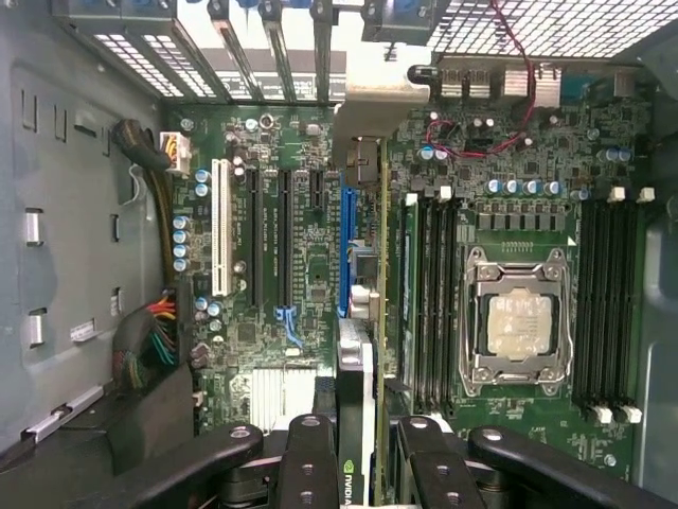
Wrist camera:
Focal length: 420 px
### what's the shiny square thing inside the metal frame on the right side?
a computer processor (cpu)

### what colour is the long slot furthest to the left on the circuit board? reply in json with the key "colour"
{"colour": "white"}

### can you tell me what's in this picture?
the inside of an open desktop computer case, with a green motherboard, a processor, memory slots and an nvidia graphics card being held by a black gripper.

### From where the camera stands, is the silvery square processor socket at 518,325 or the point at 605,45 closer? Reply in plain English.
Going with the point at 605,45.

